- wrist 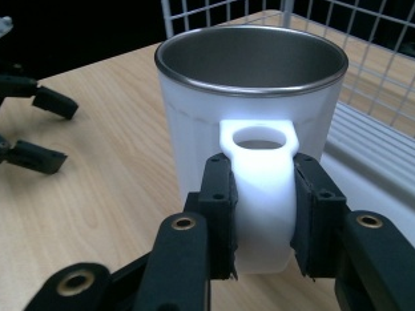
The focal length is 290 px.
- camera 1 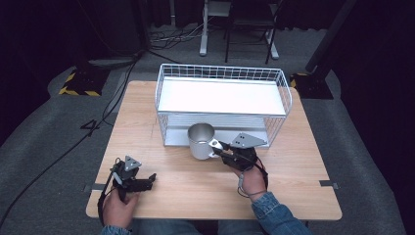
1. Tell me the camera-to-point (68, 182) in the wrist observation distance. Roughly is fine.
roughly 11 in
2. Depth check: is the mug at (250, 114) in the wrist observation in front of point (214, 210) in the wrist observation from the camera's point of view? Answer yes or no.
no
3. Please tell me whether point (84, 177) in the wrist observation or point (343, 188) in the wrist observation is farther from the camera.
point (84, 177) in the wrist observation
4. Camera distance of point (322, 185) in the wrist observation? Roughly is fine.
roughly 3 in
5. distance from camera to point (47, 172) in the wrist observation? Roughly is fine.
roughly 11 in
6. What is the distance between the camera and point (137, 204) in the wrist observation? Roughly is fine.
roughly 10 in
